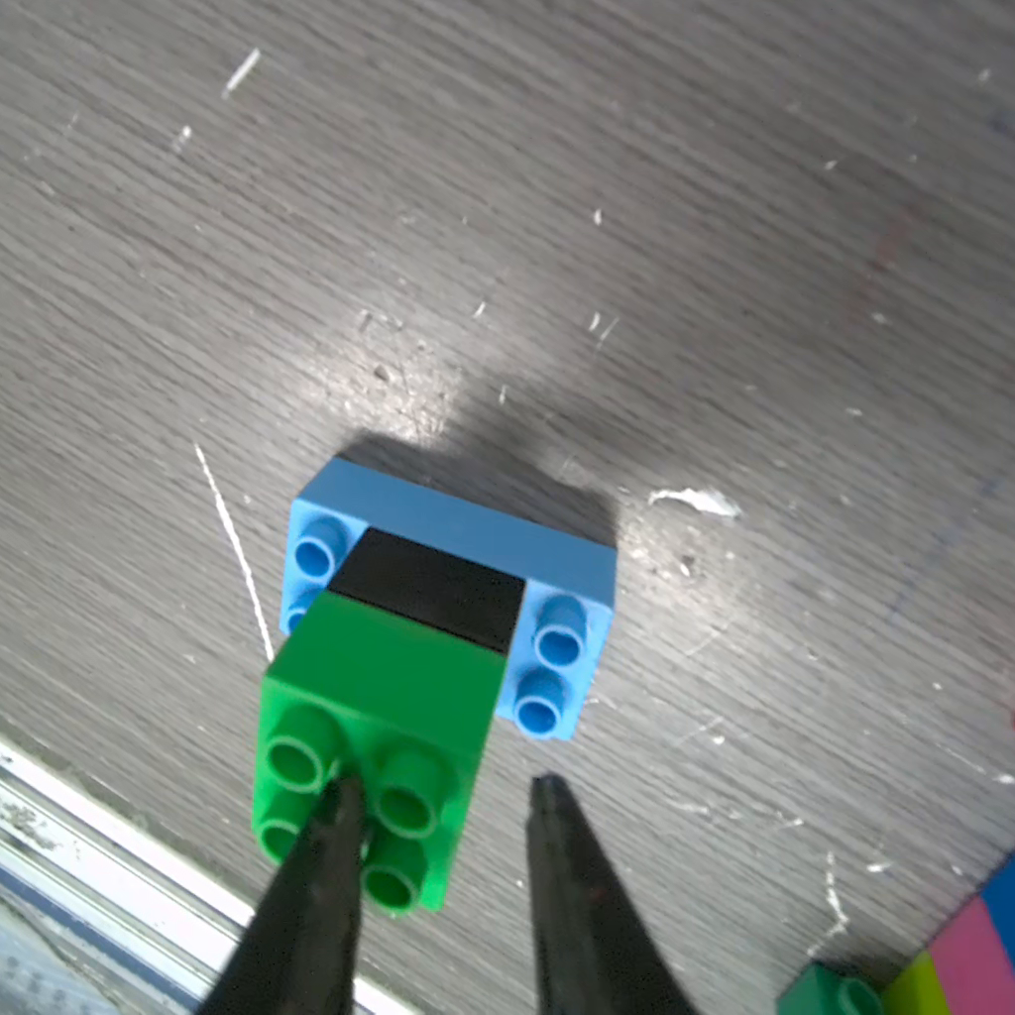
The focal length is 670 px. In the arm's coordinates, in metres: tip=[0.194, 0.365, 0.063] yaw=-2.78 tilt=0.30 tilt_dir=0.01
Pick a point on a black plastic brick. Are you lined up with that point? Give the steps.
Black plastic brick: at (431, 594)
Going straight down, the gripper lands at: (464, 805)
Error right in the picture: about -0.013 m
Error up in the picture: about 0.017 m
Picture right, in the arm's axes = (cos(yaw), sin(yaw)) = (cos(-2.78), sin(-2.78)) = (-0.935, -0.354)
Picture up, in the arm's axes = (-sin(yaw), cos(yaw)) = (0.354, -0.935)
Move = error right * picture right + error up * picture up = -0.013 * (-0.935, -0.354) + 0.017 * (0.354, -0.935) = (0.018, -0.011) m
Goal = tip + move = (0.194, 0.365) + (0.018, -0.011) = (0.212, 0.354) m
Distance to move = sqrt(0.018^2 + (-0.011)^2) = 0.021 m
Lined up (within 0.02 m)? 0.021 >= 0.02, so no
